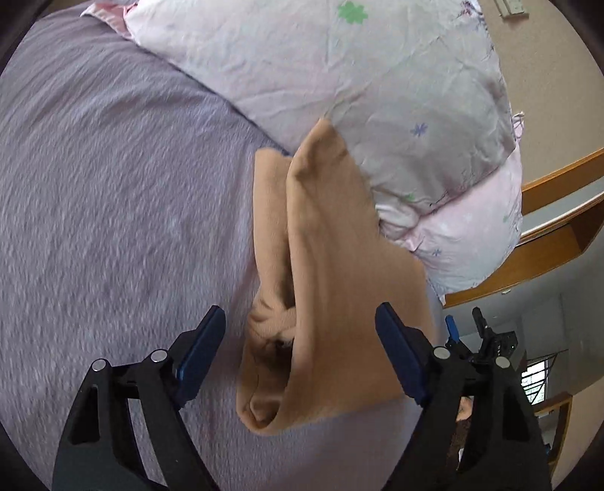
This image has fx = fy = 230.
Seen from the camera, the spot at pixel [294, 115] lies at a depth of 178 mm.
The camera is separated from the spot at pixel [181, 77] by 139 mm.
Of the spot at pixel [244, 90] and the spot at pixel [470, 116], the one sitting further away is the spot at pixel [470, 116].
Depth-wise, of the spot at pixel [361, 412] and the spot at pixel [171, 131], the nearer is the spot at pixel [171, 131].
Measured from the camera, the spot at pixel [154, 84] is 119 mm away.
The 3D distance between the spot at pixel [181, 77] and the spot at pixel [470, 116] comes to 300 mm.
The straight-line distance between the spot at pixel [171, 131] and the spot at pixel [361, 412] is 290 mm.
